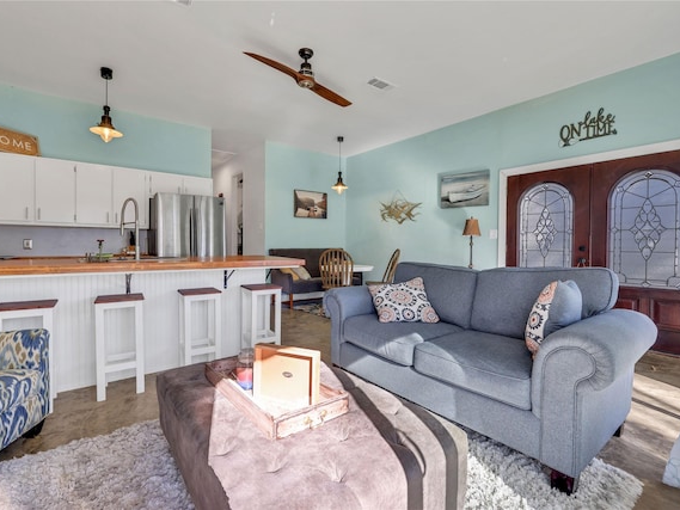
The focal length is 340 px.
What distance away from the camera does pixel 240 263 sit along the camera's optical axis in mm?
2742

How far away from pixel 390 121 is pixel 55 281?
4330 millimetres

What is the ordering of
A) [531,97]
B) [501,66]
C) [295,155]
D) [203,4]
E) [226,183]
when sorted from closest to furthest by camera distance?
1. [203,4]
2. [501,66]
3. [531,97]
4. [295,155]
5. [226,183]

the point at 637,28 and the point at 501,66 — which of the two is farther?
the point at 501,66

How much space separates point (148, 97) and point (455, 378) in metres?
4.39

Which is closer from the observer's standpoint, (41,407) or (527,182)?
(41,407)

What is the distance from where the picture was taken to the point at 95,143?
4.17 m

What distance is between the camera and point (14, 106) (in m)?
3.72

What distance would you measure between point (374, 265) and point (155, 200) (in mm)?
3889

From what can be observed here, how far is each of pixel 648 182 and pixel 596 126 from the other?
30.5 inches

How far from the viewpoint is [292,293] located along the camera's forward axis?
5.32 meters

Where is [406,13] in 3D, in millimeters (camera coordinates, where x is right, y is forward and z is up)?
(504, 2594, 1838)

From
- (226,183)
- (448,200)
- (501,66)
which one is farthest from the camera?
(226,183)

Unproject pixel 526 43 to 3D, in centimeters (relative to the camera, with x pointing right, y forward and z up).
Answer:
(163, 302, 185)

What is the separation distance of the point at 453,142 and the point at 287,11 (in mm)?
3281

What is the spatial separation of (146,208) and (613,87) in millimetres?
5598

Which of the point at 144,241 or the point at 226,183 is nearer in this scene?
the point at 144,241

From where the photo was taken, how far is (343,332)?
259 centimetres

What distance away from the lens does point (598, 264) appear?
12.2 feet

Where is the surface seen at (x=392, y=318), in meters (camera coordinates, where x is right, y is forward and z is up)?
(0.38, 2.49, -0.46)

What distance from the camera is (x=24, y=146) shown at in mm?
3732

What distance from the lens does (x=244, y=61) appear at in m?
3.22

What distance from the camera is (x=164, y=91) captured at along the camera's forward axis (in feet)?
12.5
